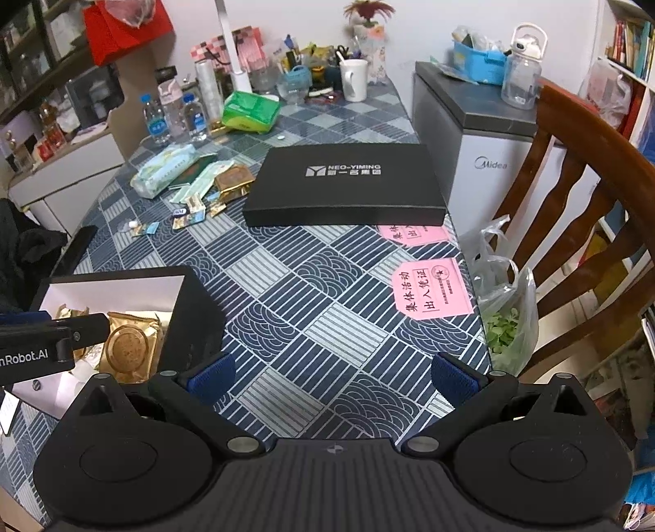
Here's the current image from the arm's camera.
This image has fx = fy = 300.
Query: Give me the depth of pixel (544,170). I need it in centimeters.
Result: I'd estimate 67.2 cm.
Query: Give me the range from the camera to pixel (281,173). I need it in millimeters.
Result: About 518 mm.
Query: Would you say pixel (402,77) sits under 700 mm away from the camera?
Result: No
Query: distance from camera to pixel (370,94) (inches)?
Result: I'd estimate 32.4 in.
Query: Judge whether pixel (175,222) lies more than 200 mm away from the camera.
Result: Yes
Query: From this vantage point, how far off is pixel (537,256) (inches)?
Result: I'd estimate 23.2 in.
